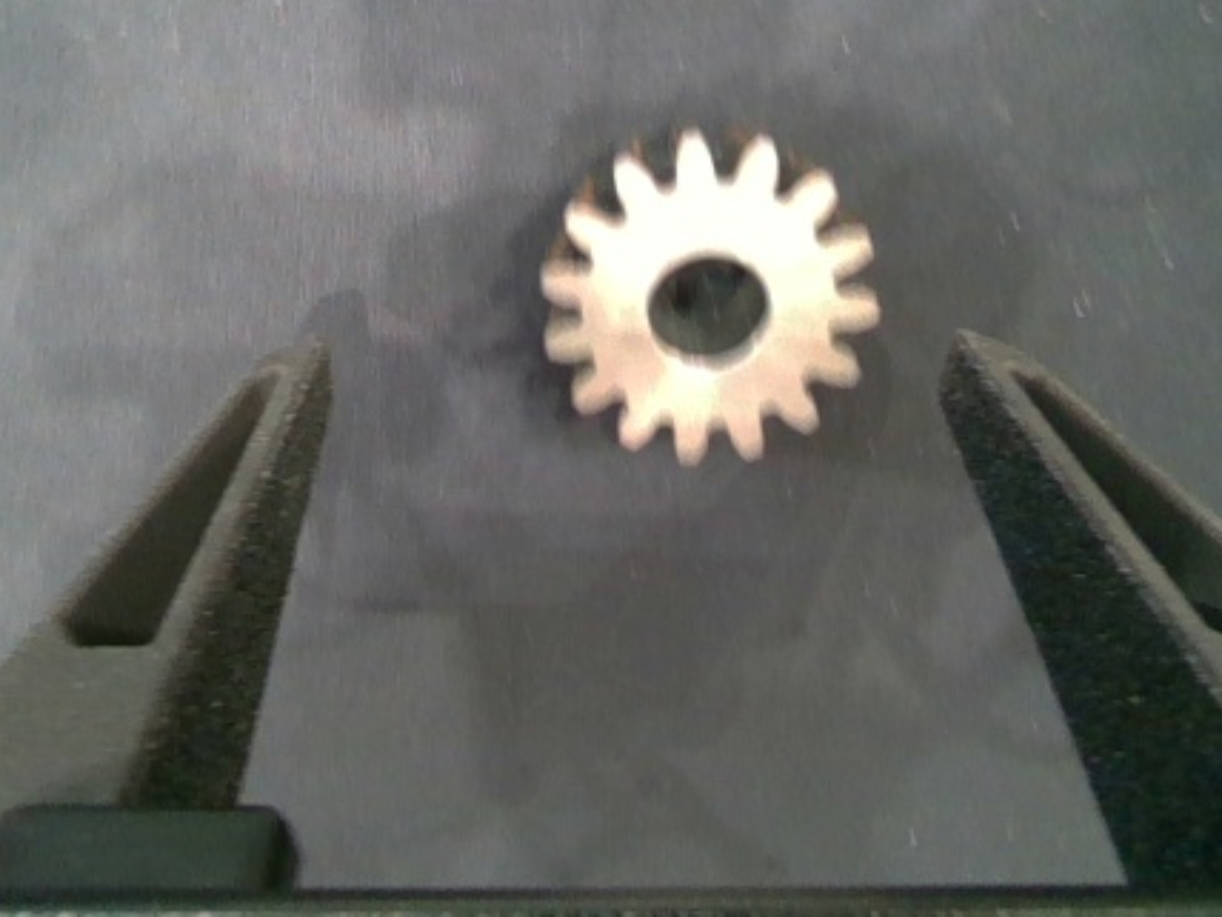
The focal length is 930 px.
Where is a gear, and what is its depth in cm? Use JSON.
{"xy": [706, 304], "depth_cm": 13.6}
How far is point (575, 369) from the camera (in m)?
0.148
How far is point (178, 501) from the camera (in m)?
0.093
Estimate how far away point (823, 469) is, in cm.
15.2
